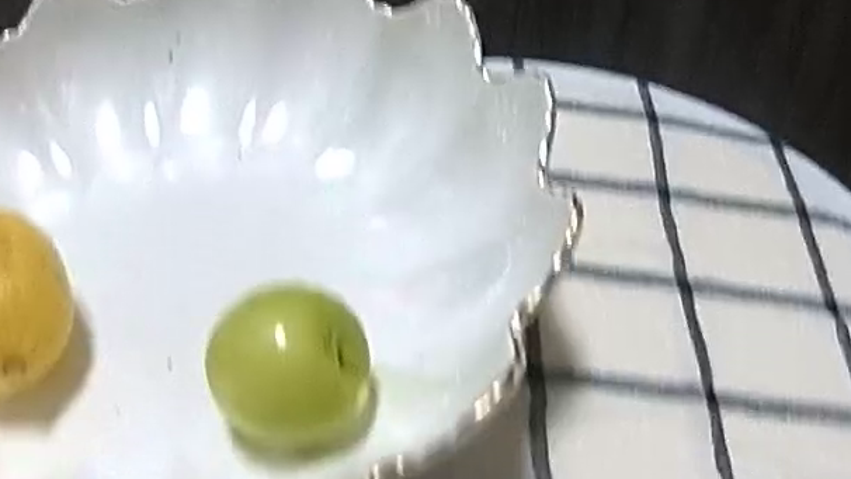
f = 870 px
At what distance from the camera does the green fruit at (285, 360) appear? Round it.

24 centimetres

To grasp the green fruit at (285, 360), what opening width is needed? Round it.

5 centimetres

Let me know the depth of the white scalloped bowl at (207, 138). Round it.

37 centimetres

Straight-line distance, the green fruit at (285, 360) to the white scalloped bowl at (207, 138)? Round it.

16 centimetres

